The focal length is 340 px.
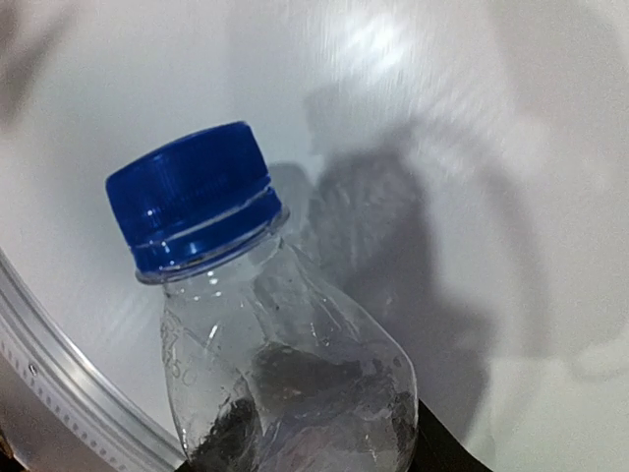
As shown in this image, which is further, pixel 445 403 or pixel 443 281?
pixel 445 403

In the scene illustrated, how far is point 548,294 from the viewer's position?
4.97 inches

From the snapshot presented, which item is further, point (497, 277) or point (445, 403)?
point (445, 403)

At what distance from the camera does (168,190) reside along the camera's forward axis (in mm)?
68

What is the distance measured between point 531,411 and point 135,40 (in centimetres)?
27.9

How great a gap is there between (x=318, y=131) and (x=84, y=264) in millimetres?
143

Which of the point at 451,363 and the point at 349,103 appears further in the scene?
the point at 451,363

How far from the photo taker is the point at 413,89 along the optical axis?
0.111 metres

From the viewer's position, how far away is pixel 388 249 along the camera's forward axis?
0.132 metres

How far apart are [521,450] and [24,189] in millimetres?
356

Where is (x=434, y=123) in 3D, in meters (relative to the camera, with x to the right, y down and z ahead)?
(0.047, -0.042, 0.114)

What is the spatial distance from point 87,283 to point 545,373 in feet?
0.839

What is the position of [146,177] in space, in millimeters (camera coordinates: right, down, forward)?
(-35, -13, 68)

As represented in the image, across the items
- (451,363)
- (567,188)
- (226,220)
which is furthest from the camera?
(451,363)

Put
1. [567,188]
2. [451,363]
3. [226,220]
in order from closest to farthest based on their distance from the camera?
[226,220], [567,188], [451,363]

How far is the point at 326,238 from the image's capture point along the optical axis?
134 millimetres

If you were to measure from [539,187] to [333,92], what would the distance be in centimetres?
9.0

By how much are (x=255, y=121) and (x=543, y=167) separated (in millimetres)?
117

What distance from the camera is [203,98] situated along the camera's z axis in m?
0.124

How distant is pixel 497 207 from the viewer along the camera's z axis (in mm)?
119

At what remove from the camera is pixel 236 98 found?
0.122 metres

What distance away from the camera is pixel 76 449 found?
0.243 metres

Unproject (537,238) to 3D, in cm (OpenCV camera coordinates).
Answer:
(9.7, 0.1, 12.0)
